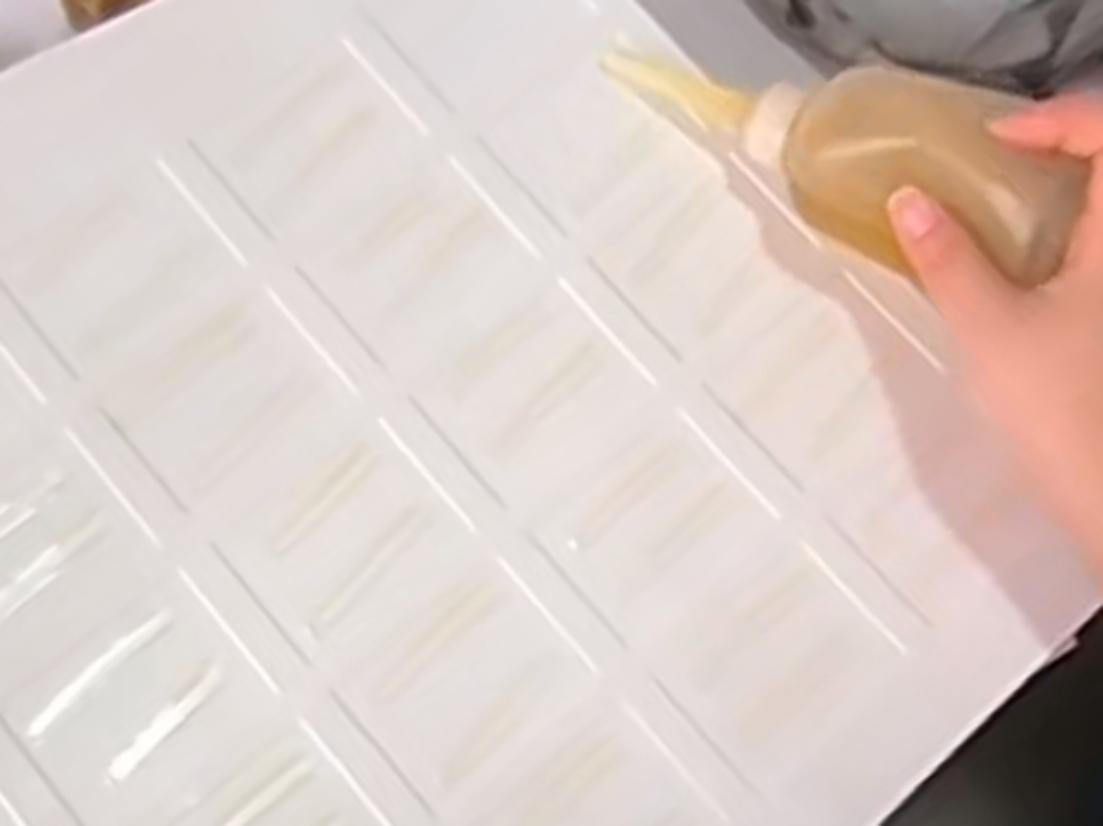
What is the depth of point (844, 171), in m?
0.506
